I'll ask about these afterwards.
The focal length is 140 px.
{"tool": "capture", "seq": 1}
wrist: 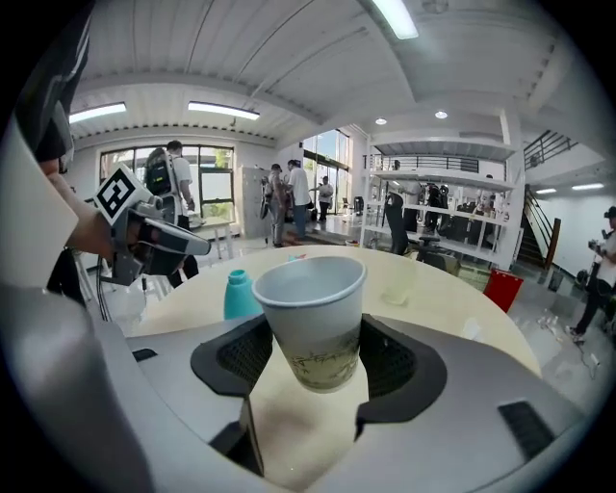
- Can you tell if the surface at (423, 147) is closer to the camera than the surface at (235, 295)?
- no
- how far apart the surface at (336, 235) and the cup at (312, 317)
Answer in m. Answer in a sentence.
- The surface at (336, 235) and the cup at (312, 317) sit about 3.397 m from each other.
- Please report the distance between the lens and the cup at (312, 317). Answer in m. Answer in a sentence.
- The cup at (312, 317) sits 0.070 m from the camera.
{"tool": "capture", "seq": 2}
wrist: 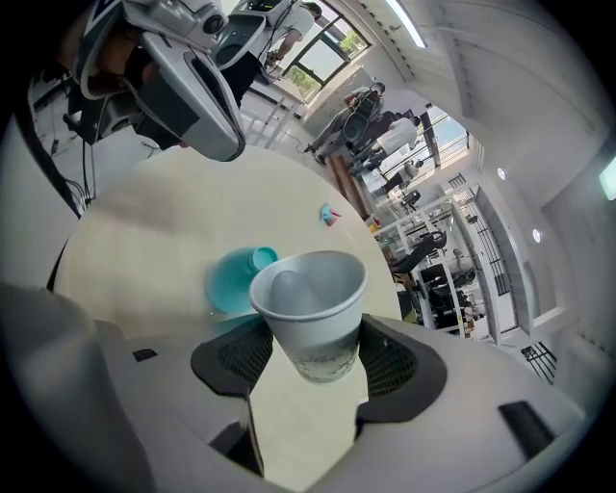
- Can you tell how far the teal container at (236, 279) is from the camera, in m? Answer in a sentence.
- The teal container at (236, 279) lies at roughly 0.122 m from the camera.
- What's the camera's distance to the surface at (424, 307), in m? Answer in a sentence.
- The surface at (424, 307) sits 1.492 m from the camera.
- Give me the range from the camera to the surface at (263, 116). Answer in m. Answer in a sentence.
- The distance from the camera to the surface at (263, 116) is 2.046 m.
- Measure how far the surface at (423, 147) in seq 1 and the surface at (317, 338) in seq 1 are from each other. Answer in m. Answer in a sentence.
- The 3D distance between the surface at (423, 147) in seq 1 and the surface at (317, 338) in seq 1 comes to 2.465 m.
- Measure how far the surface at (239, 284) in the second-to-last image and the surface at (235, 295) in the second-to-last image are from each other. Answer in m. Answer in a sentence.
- The surface at (239, 284) in the second-to-last image and the surface at (235, 295) in the second-to-last image are 0.015 m apart.
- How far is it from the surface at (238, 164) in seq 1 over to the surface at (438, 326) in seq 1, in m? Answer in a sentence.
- Measured in 3D, the distance from the surface at (238, 164) in seq 1 to the surface at (438, 326) in seq 1 is 4.687 m.
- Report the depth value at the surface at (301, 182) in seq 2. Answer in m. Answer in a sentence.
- The camera is separated from the surface at (301, 182) in seq 2 by 0.459 m.
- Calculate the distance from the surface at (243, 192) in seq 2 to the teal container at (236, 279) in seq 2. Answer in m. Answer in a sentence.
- The distance of the surface at (243, 192) in seq 2 from the teal container at (236, 279) in seq 2 is about 0.244 m.
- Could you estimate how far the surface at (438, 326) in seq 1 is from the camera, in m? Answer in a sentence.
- The picture puts the surface at (438, 326) in seq 1 at a depth of 0.242 m.
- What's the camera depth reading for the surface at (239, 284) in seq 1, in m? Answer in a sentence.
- Seen from the camera, the surface at (239, 284) in seq 1 lies at a depth of 0.181 m.
